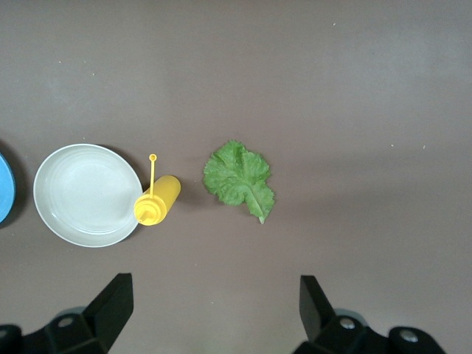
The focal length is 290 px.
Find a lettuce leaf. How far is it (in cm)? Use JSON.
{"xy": [240, 179], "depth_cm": 53.9}
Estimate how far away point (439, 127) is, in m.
0.55
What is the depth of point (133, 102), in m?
0.51
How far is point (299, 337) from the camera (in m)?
0.64
